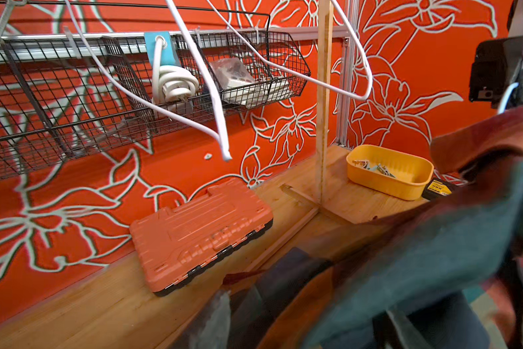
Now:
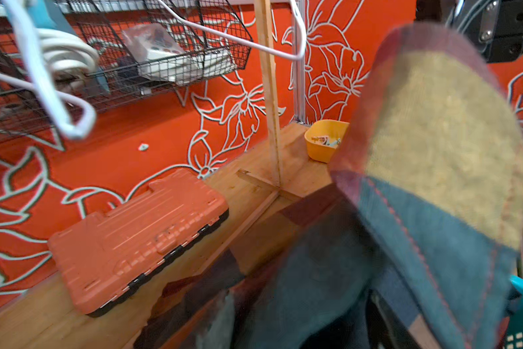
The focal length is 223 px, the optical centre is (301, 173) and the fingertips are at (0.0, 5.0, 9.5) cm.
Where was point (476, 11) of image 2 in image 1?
out of view
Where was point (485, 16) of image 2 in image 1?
out of view
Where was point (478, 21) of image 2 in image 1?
out of view
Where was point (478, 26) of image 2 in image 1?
out of view
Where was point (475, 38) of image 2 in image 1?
out of view
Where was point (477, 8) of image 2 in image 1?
out of view
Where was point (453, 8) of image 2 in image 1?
[521, 60]
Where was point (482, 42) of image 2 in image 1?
out of view
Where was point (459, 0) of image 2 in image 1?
out of view
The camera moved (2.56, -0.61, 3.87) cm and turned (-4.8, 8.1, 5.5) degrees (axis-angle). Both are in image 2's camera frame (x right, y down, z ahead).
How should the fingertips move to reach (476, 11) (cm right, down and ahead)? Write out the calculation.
In image 1: out of view, so can't triangulate
Estimated depth ≈ 18.3 cm
Right of the camera ≈ 14.3 cm
Down from the camera ≈ -12.5 cm
From the fingertips = (right, down, depth) - fingertips = (14.3, -12.5, 18.3) - (0.0, 5.0, 9.5) = (14.3, -17.5, 8.8) cm
Between the fingers? no
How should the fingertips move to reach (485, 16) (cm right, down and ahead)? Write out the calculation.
In image 1: out of view, so can't triangulate
Estimated depth ≈ 19.8 cm
Right of the camera ≈ 16.3 cm
Down from the camera ≈ -13.1 cm
From the fingertips = (right, down, depth) - fingertips = (16.3, -13.1, 19.8) - (0.0, 5.0, 9.5) = (16.3, -18.1, 10.3) cm
Between the fingers? no
